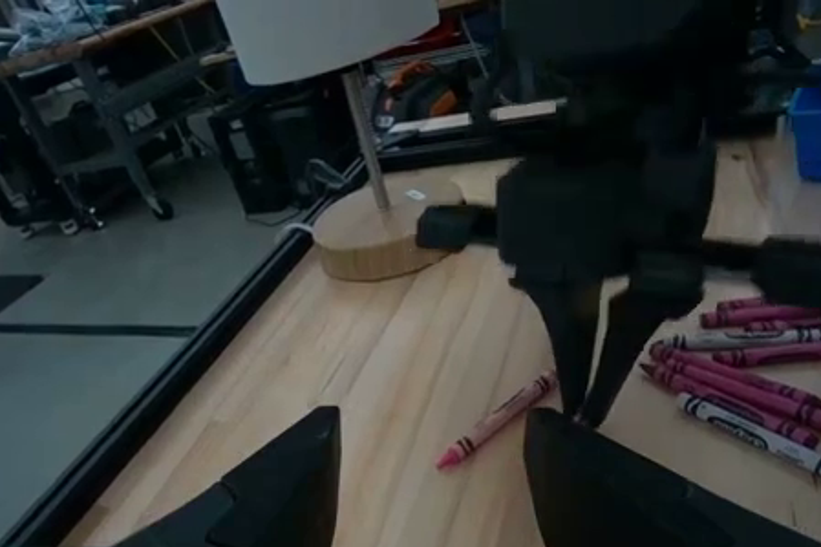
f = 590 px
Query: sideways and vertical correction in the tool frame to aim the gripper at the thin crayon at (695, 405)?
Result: 14.6 centimeters to the right, 7.9 centimeters down
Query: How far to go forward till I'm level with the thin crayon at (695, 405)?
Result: Approx. 17.0 centimeters
